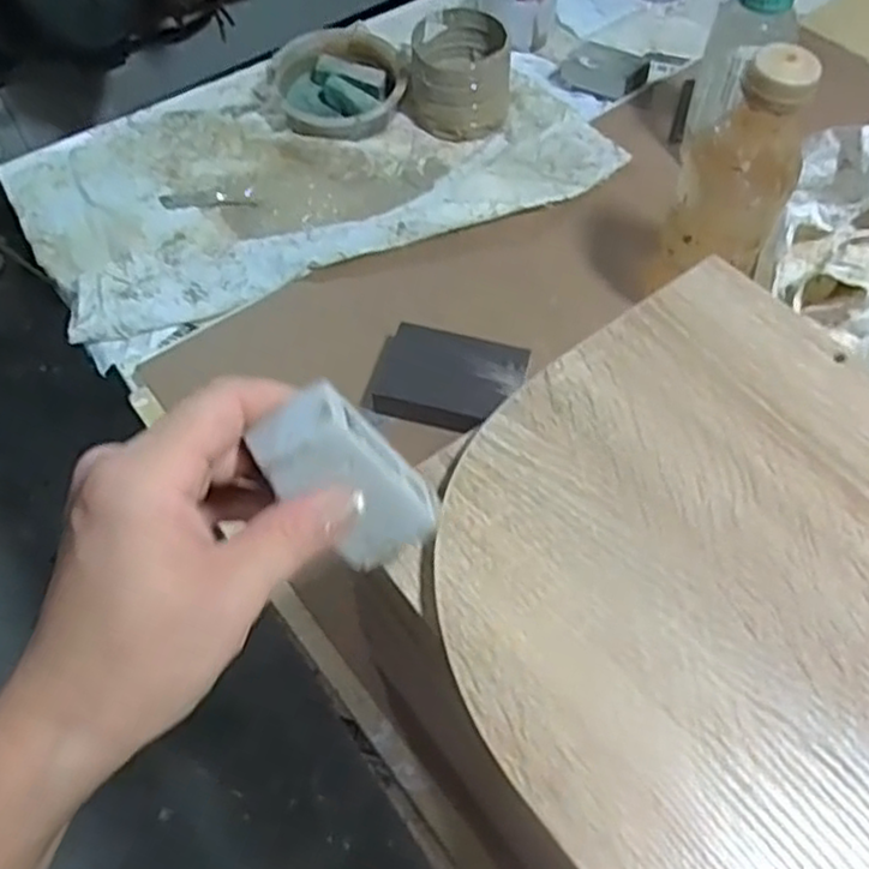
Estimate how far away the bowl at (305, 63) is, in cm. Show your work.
Endpoints: (267, 83), (407, 83)
Real span ≈ 13.4 cm
Span in pixels = 407 − 267 = 140 px
Focal length ≈ 820 px
Depth = focal length × real span ÷ span in pixels = 820 × 13.4 ÷ 140 = 78.5 cm
